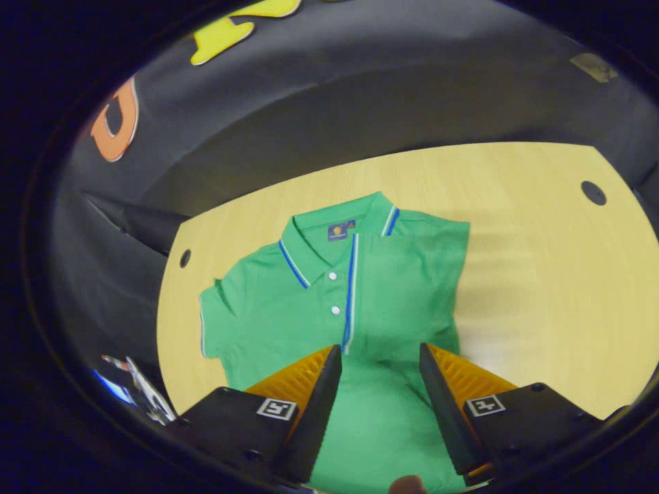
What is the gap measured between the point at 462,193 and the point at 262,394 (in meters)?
0.318

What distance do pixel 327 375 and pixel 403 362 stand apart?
0.376 feet

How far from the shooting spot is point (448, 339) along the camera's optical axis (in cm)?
17.2

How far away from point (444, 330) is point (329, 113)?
0.347 meters

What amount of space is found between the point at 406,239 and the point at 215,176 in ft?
1.305

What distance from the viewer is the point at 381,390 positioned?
172mm

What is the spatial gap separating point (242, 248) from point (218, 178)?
18.7cm

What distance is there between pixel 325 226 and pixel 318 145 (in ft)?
0.526

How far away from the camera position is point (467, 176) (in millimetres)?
260

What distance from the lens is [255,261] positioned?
0.332 metres

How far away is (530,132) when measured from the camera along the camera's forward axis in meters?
0.210

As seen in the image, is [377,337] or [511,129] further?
[511,129]

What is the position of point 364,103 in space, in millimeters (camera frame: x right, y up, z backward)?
(36, 230, -245)

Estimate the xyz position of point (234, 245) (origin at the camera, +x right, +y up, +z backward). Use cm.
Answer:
(-17.9, 0.5, -38.6)

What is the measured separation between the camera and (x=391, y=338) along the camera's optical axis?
0.194 metres

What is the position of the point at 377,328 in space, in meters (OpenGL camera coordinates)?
(0.046, -0.094, -0.205)

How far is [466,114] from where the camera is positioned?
227 millimetres

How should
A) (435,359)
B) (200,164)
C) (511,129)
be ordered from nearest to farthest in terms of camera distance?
(435,359)
(511,129)
(200,164)

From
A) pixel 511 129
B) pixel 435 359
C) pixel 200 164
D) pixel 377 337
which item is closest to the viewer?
pixel 435 359

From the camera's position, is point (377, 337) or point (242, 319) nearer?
point (377, 337)

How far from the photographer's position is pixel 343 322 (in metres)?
0.226

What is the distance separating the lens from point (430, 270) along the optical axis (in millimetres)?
213

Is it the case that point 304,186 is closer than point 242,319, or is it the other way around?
point 242,319
